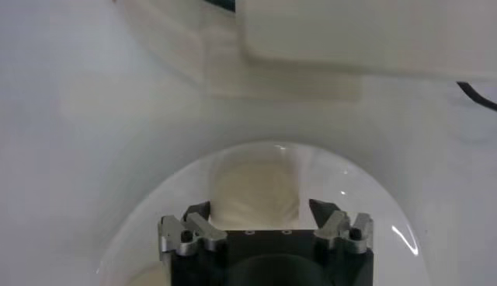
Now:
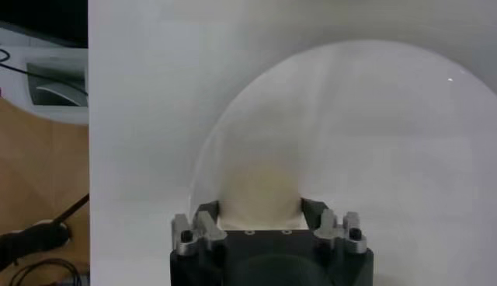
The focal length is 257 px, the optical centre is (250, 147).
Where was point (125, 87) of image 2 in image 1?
[16, 185]
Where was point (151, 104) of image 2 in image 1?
[48, 203]
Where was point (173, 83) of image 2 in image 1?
[76, 179]
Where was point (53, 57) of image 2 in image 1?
out of view
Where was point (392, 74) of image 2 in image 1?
[298, 168]
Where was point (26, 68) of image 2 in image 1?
out of view
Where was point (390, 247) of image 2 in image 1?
out of view
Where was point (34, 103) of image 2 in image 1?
out of view
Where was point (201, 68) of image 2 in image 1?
[109, 163]
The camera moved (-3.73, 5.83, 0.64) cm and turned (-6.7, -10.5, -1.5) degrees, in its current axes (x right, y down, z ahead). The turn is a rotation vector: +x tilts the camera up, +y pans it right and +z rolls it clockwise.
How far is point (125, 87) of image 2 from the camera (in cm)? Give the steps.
In image 1: (16, 185)
Lens distortion: small
Corrected for the turn = (16, 185) rotated by (6.7, 10.5, 1.5) degrees = (92, 147)
Parallax in y = 147 - 87 = 60 px
Pixels from centre = 147 - 147 = 0 px
Depth = (focal length * move down - pixels from centre * move ahead) / parallax = (257 * 5.83 - 0 * 0.64) / 60 = (1498.31 - 0) / 60 = 1498.31 / 60 = 25.0 cm
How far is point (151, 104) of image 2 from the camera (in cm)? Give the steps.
In image 1: (48, 203)
Lens distortion: small
Corrected for the turn = (48, 203) rotated by (6.7, 10.5, 1.5) degrees = (117, 164)
Parallax in y = 164 - 104 = 60 px
Pixels from centre = 164 - 147 = 17 px
Depth = (focal length * move down - pixels from centre * move ahead) / parallax = (257 * 5.83 - 17 * 0.64) / 60 = (1498.31 - 10.88) / 60 = 1487.43 / 60 = 24.8 cm
